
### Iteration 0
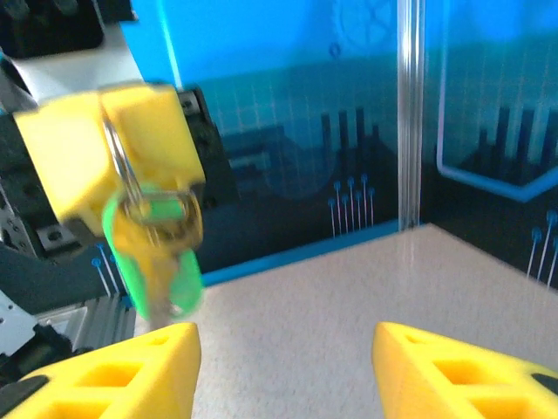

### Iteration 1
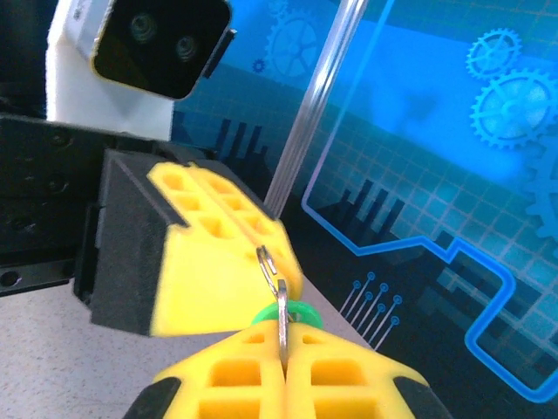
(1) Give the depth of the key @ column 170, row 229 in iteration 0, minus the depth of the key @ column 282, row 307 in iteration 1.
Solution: 2.3 centimeters

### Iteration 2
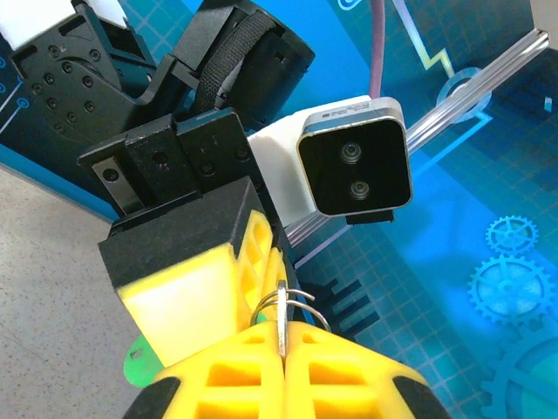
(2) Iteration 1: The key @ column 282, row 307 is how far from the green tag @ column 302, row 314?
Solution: approx. 2.2 centimeters
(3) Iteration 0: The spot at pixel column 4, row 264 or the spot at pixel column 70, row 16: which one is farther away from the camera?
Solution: the spot at pixel column 4, row 264
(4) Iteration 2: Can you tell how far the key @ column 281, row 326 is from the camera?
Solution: approx. 7.9 centimeters
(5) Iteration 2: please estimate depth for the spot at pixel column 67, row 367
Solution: approx. 44.8 centimeters
